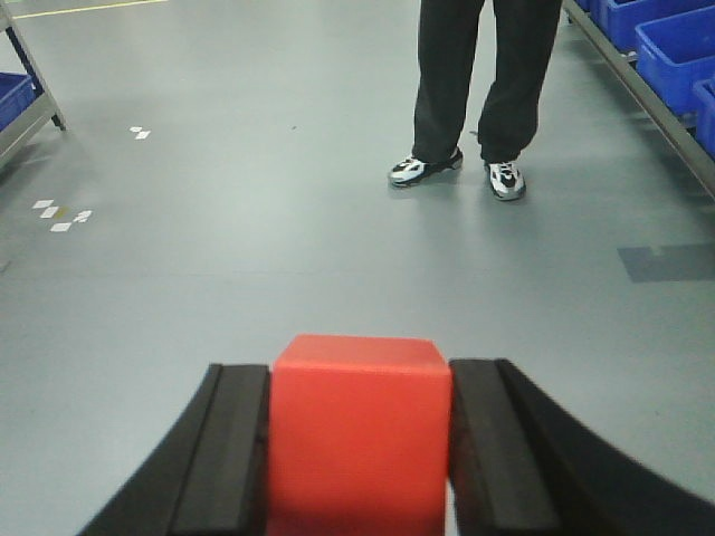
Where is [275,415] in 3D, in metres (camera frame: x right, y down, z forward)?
(-0.014, 0.030, 0.102)

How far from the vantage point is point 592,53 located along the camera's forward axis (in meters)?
2.483

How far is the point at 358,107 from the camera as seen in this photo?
2351 mm

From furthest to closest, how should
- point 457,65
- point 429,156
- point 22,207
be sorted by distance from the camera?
point 22,207
point 429,156
point 457,65

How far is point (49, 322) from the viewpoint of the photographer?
1.562 m

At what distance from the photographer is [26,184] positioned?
2.188m

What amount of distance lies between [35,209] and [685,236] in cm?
211.6

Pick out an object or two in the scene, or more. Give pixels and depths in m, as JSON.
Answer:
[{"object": "red block", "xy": [358, 448], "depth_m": 0.102}, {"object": "bare grey floor", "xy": [225, 280], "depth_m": 1.608}]

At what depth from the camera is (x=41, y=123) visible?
2356mm

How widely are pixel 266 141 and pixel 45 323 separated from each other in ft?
3.457

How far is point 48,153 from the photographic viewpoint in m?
2.378

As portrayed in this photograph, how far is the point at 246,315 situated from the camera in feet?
4.892

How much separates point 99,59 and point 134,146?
4.122 ft

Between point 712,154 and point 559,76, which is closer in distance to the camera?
point 712,154

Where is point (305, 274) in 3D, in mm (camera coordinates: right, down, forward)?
(-139, 70, 1588)

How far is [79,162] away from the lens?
228.5 centimetres

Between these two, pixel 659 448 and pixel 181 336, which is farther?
pixel 181 336

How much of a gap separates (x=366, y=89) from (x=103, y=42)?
1.995 metres
